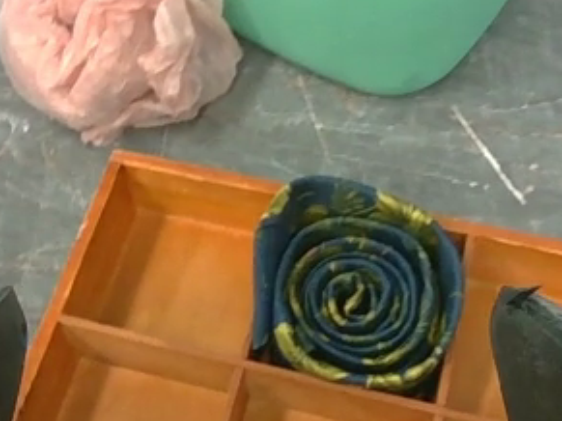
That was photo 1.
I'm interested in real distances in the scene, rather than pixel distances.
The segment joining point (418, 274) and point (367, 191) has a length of 43 millimetres.
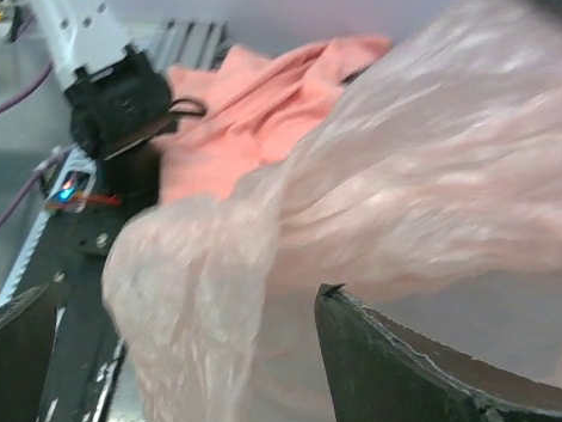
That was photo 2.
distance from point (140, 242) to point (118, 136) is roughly 269 millimetres
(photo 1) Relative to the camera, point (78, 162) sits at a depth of 457 millimetres.
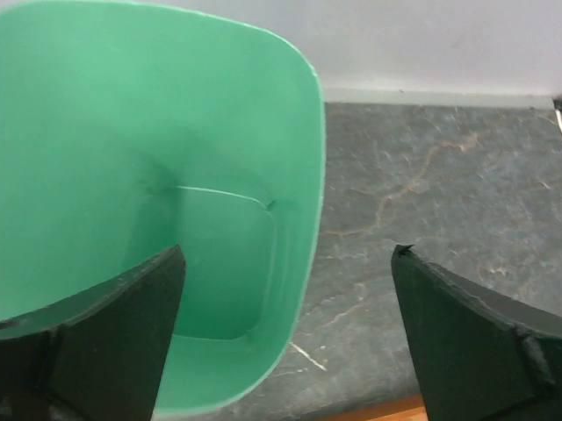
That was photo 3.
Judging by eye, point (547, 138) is 508 millimetres from the camera.
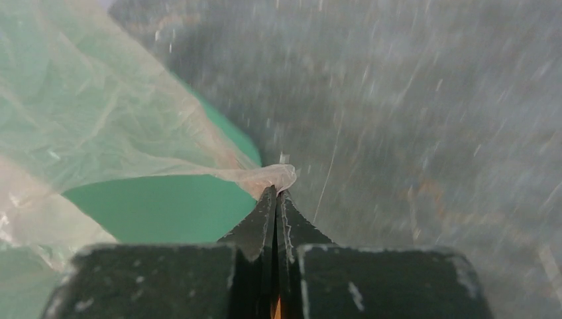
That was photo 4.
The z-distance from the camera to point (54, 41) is 241 millimetres.
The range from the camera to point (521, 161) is 206 millimetres.
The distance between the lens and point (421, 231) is 224 millimetres.
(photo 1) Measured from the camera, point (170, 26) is 402 millimetres away.
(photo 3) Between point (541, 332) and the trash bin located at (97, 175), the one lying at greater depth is the trash bin located at (97, 175).
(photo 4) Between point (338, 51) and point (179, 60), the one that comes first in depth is point (338, 51).
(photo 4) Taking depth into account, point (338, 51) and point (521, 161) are 184 millimetres apart.
